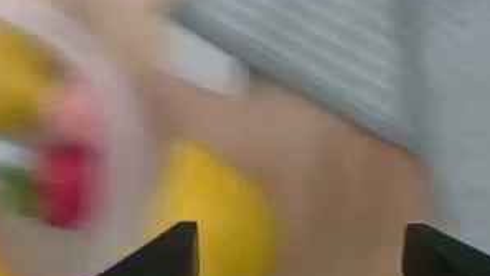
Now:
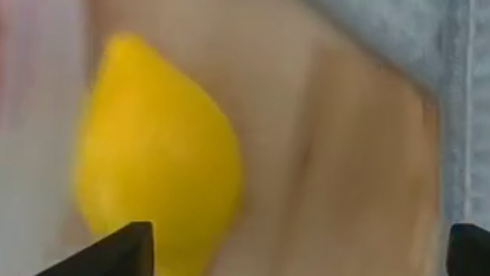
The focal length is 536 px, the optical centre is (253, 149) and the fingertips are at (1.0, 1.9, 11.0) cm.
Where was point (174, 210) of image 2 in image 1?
[226, 272]
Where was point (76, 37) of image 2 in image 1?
[146, 153]
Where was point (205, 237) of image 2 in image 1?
out of view
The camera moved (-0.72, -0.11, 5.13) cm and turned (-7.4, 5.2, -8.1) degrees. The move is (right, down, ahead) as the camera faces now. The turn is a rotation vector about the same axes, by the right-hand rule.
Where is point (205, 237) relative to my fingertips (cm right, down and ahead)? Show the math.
Match in image 1: out of view, so can't triangulate
Depth by eye ≈ 13.2 cm
Right of the camera = (x - centre x) × depth / focal length = (205 - 253) × 13.2 / 536 = -1.2 cm
Down from the camera = (y - centre y) × depth / focal length = (237 - 149) × 13.2 / 536 = 2.2 cm
From the fingertips = (right, down, depth) - fingertips = (-1.2, 2.2, 13.2) - (1.0, 1.9, 11.0) = (-2.2, 0.3, 2.2) cm
Would the fingertips close on that exact spot? no
